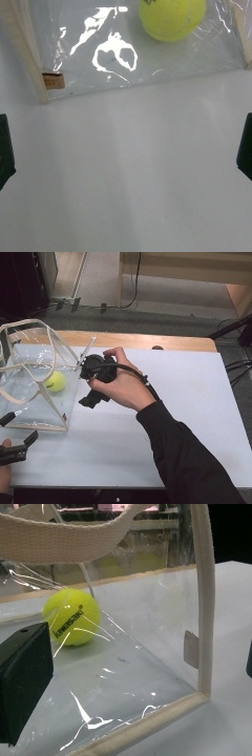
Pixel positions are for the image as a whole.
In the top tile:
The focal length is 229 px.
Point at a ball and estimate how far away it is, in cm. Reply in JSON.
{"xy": [173, 18], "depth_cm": 22.6}
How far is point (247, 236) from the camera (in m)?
0.239
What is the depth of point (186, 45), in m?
0.270
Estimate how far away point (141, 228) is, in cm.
23.4
